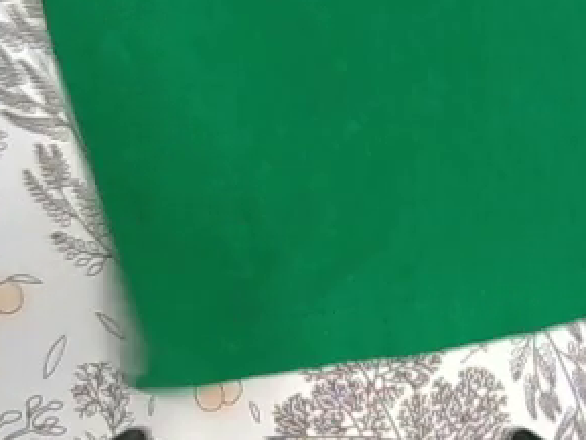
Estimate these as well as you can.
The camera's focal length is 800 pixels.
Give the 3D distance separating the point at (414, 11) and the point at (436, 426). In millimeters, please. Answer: It's about 133 millimeters.
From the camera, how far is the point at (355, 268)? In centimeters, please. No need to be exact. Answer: About 25 centimeters from the camera.
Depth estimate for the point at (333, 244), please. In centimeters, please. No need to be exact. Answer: About 24 centimeters.
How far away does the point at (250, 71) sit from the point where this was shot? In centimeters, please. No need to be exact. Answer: Roughly 23 centimeters.
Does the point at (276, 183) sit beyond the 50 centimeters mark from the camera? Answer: Nope.
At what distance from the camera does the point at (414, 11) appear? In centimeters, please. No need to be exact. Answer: Its depth is about 24 centimeters.
